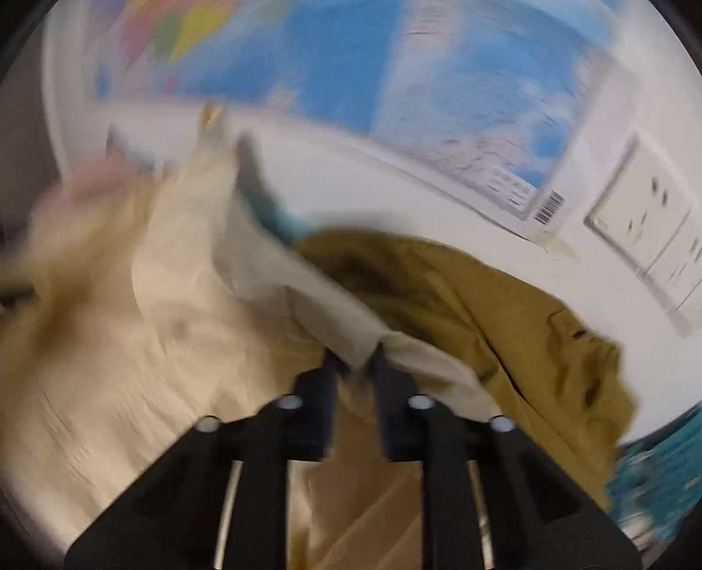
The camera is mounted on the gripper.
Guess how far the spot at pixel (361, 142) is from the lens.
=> In this image, the depth of the spot at pixel (361, 142) is roughly 19.3 centimetres.
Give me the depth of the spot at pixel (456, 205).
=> The camera sees the spot at pixel (456, 205) at a depth of 19.7 centimetres.
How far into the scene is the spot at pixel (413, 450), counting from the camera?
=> Along the camera's viewing axis, the spot at pixel (413, 450) is 7.0 centimetres out.
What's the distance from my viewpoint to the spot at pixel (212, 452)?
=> From the viewpoint of this photo, the spot at pixel (212, 452) is 6.1 centimetres away.
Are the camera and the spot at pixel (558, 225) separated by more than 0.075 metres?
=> Yes.
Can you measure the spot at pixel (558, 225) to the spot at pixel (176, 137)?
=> The 3D distance between the spot at pixel (558, 225) and the spot at pixel (176, 137) comes to 44.2 centimetres.
